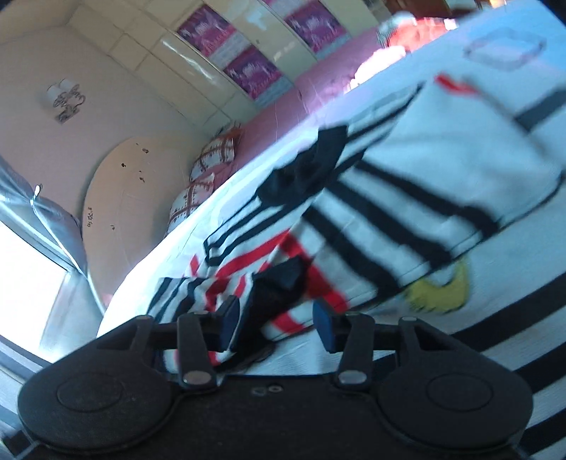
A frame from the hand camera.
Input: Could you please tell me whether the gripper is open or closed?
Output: It looks open
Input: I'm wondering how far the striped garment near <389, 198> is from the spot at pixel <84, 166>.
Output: About 1.705 m, straight-line.
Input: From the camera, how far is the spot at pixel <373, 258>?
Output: It's roughly 0.181 m from the lens.
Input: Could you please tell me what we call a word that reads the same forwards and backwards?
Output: A palindrome
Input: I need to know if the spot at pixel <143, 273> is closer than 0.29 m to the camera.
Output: no
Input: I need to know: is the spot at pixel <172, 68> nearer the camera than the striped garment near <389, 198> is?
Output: no
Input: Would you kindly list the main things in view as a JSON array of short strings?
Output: ["black gripper", "striped cloth with red, black and white", "light cloth with dark stripes", "round beige panel", "tiled wall with purple patterned panels", "patterned cushion-like item"]
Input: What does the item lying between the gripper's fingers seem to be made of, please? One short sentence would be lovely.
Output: It seems to be made of soft fabric.
